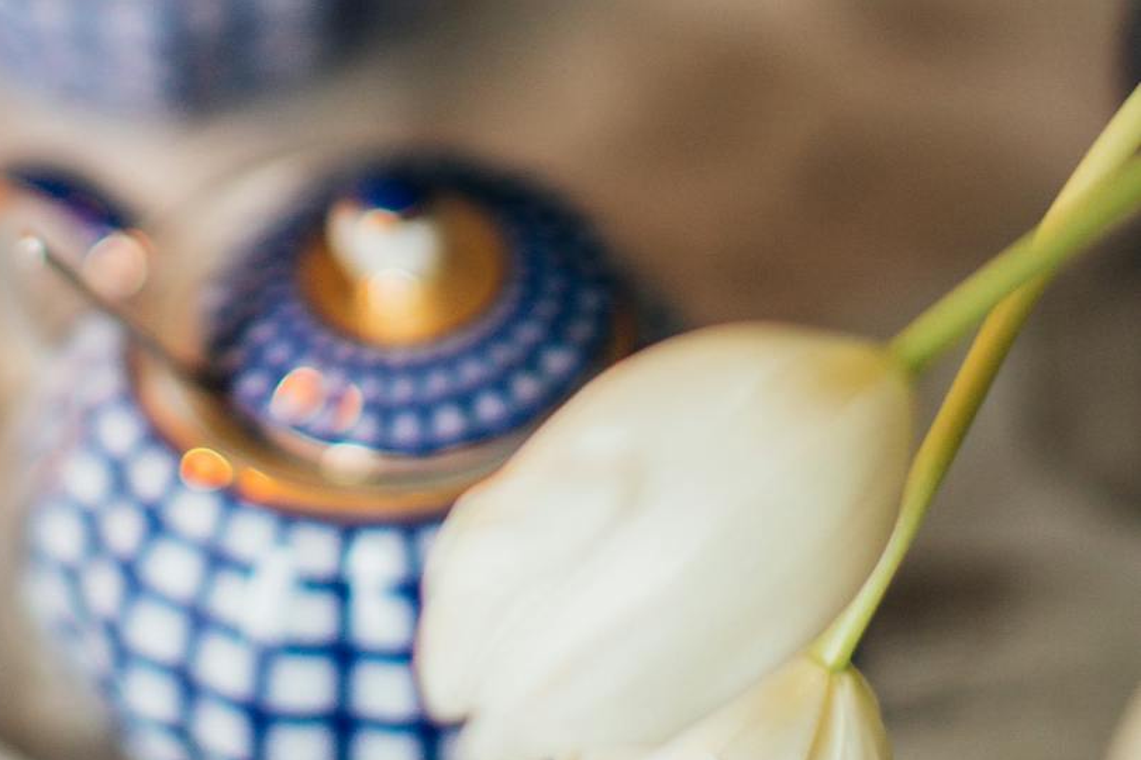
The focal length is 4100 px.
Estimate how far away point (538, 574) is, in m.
0.476
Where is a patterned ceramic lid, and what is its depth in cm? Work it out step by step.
Pixel: (413, 310)
Opposite edges: (207, 346), (617, 275)
Apparent size = sqrt((617 - 207)^2 + (346 - 275)^2) = 416 px
Physical size ≈ 6.3 cm
Distance from the camera = focal length * physical size / apparent size = 4100 * 6.3 / 416 = 62.1 cm
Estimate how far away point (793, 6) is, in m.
0.807
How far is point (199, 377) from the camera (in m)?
0.628
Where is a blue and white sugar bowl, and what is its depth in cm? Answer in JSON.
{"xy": [292, 470], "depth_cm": 61.7}
